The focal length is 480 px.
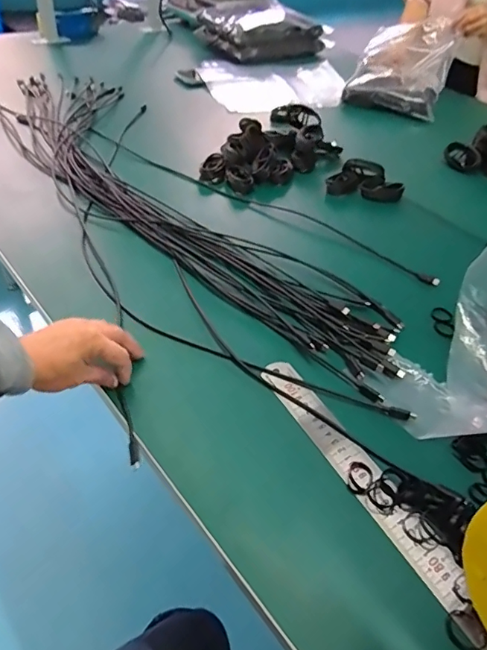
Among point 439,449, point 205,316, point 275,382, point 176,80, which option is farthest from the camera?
point 176,80

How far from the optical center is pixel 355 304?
60.2cm

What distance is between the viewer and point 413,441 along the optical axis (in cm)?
46.8

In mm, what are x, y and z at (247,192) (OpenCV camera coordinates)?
(7, -221, 807)

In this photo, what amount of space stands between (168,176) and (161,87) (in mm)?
439

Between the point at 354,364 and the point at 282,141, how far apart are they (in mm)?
577

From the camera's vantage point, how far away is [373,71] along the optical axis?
122.4 centimetres

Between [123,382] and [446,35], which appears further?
[446,35]

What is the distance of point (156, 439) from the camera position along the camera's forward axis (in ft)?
1.718

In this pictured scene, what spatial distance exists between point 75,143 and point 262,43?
74.9 cm

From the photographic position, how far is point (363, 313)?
58.8 cm

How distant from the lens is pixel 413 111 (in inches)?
45.13

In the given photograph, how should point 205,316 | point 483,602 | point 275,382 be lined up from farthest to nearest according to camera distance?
point 205,316 > point 275,382 > point 483,602

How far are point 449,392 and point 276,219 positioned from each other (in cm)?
38.4

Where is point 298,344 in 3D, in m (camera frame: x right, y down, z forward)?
(0.063, 0.022, 0.552)

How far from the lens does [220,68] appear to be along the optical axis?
131.2cm

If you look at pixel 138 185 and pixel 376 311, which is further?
pixel 138 185

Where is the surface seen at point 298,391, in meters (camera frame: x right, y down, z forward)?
(0.058, 0.070, 0.507)

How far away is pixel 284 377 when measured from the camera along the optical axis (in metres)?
0.519

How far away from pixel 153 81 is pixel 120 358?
94.6 cm

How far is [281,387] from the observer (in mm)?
510

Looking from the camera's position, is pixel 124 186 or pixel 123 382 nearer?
pixel 123 382

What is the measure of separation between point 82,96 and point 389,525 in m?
1.046
